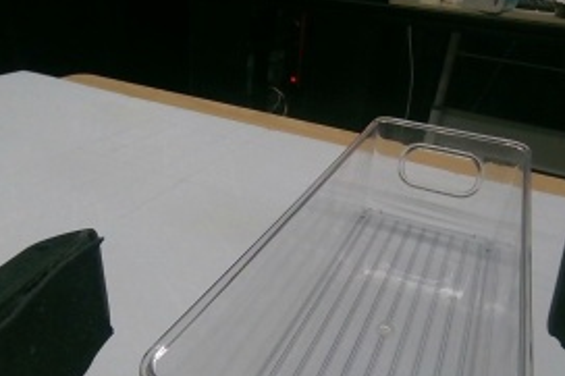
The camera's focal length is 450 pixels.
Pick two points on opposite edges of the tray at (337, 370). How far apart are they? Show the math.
Physical span ≈ 11.3 cm
Edges: (200, 300), (528, 300)
Span in the image = 528 − 200 = 328 px
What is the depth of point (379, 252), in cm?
31.0
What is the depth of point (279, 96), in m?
2.047
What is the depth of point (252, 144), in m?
0.460
